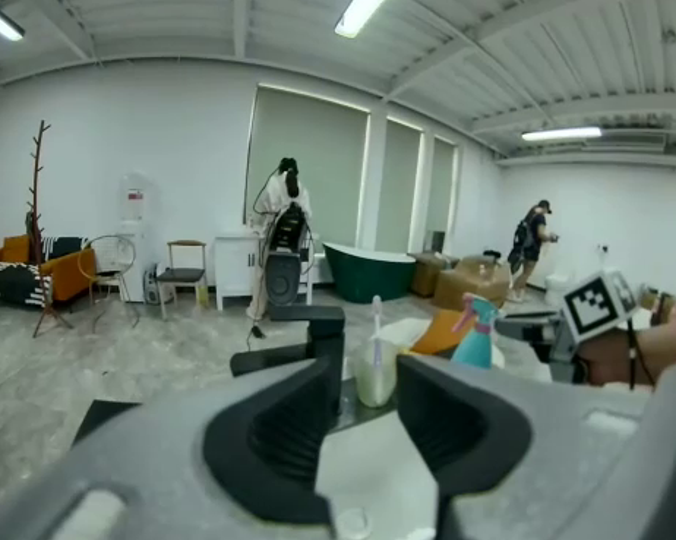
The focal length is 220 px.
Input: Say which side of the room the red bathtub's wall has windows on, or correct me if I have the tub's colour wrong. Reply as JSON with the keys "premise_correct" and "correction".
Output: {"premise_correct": false, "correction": "The bathtub is dark green on the outside, not red."}
Input: Estimate how far from the lens the bottle at pixel (471, 335) is. (in feet)
Output: 1.2
Input: How far are point (441, 196) and the bottle at pixel (471, 335) from each other? (in feet)
Output: 12.1
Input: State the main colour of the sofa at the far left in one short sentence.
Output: The sofa is mainly orange.
Input: please estimate depth for point (375, 233)
(in feet)
Output: 10.0
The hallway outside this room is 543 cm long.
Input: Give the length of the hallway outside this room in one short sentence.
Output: The hallway is 543 cm long.
Input: Given point (441, 196) and point (464, 349), return the one farther from the camera.
Output: point (441, 196)
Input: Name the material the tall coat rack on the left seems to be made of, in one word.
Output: Wood
